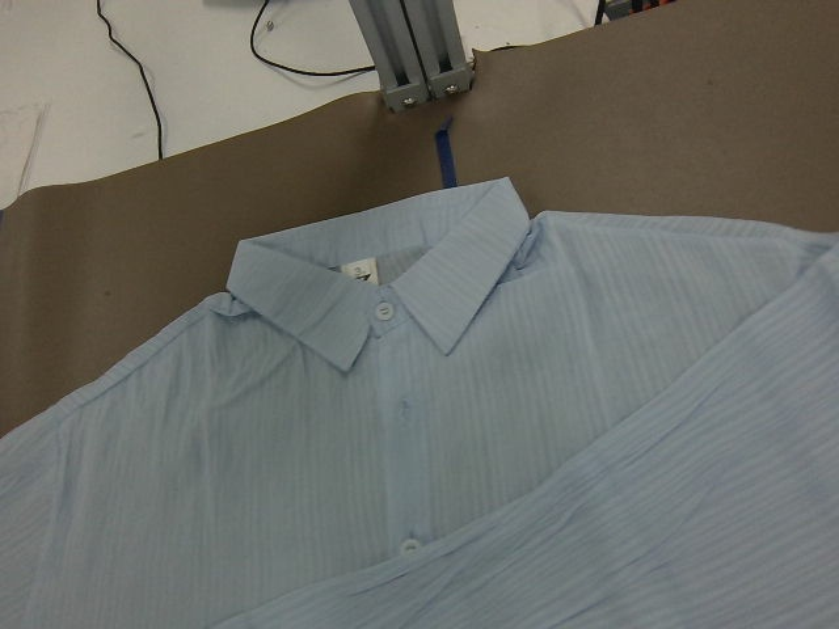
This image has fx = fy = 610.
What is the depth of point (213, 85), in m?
0.69
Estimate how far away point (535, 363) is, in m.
0.37
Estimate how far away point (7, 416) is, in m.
0.45
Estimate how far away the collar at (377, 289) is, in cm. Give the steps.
Actual size ~ 17.7 cm
Edges: (265, 318), (514, 254)
Apparent size = sqrt((514 - 265)**2 + (318 - 254)**2) = 257 px
Depth = focal length * actual size / apparent size = 610 * 17.7 / 257 = 42.0 cm
